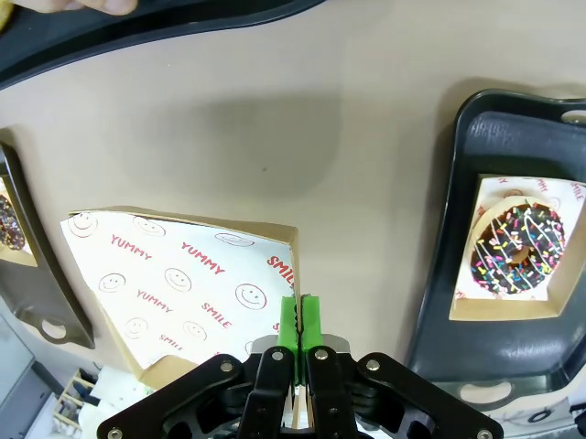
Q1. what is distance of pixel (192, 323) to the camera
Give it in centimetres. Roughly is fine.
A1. 18cm

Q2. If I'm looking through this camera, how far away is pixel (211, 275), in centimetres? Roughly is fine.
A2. 16cm

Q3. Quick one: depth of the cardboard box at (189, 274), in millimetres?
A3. 160mm

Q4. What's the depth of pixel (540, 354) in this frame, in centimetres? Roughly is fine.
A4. 34cm

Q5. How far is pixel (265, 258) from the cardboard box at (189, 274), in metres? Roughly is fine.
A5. 0.04m

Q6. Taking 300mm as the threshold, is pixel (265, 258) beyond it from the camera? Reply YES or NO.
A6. NO

